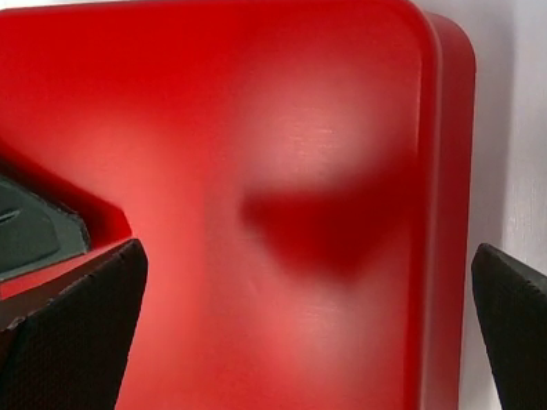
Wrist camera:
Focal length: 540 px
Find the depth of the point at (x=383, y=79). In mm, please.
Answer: 146 mm
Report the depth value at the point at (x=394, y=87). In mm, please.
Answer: 145 mm
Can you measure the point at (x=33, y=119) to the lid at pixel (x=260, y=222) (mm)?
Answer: 101 mm
